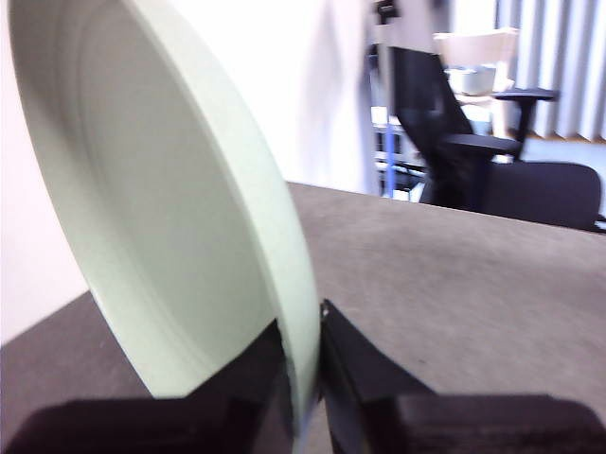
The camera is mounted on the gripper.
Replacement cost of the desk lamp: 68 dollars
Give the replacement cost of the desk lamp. 68 dollars
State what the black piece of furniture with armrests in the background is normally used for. Sitting on
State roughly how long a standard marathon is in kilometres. A standard marathon is about 42.2 kilometres long.
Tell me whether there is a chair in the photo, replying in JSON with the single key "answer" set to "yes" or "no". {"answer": "yes"}
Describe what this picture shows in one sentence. A pale green plate is held upright by a dark gripper over a brownish-grey surface, with a black office chair blurred in the background.
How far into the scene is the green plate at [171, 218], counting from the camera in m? about 0.188 metres
